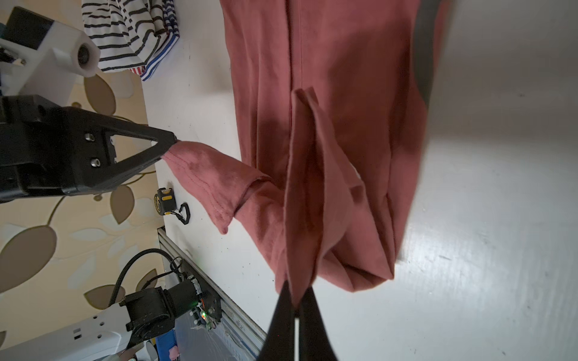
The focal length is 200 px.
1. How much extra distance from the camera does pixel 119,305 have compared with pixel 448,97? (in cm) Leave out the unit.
28.6
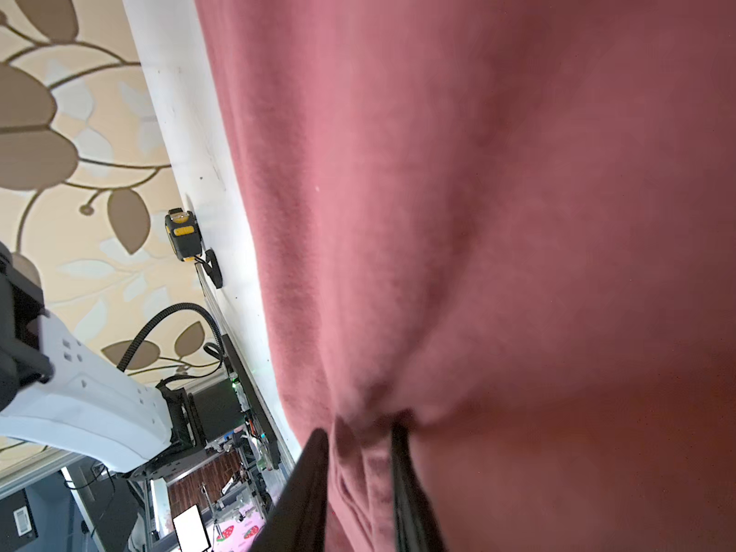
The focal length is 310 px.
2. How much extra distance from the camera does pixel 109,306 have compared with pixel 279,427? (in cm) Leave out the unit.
22.7
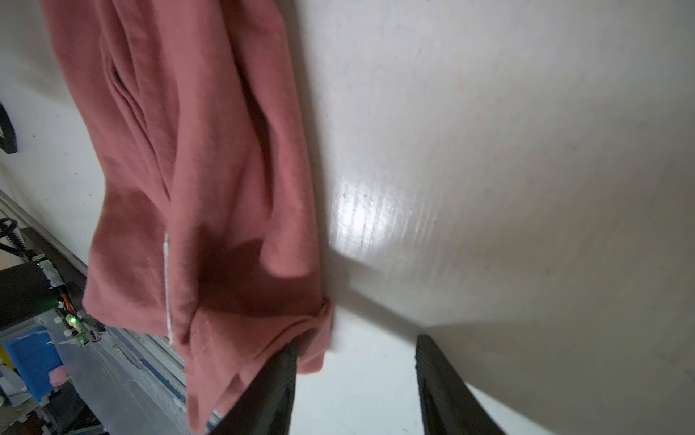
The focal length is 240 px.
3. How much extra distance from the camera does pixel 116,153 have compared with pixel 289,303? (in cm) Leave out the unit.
3.2
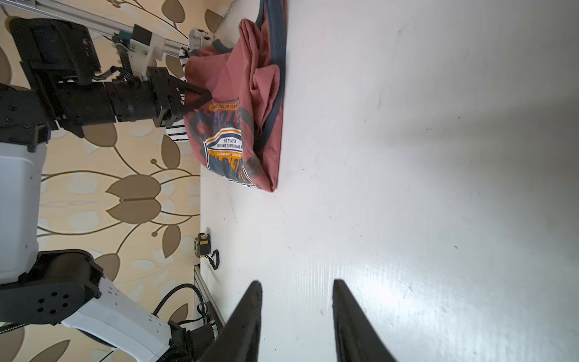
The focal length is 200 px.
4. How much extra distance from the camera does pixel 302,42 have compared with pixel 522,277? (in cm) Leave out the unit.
13.8
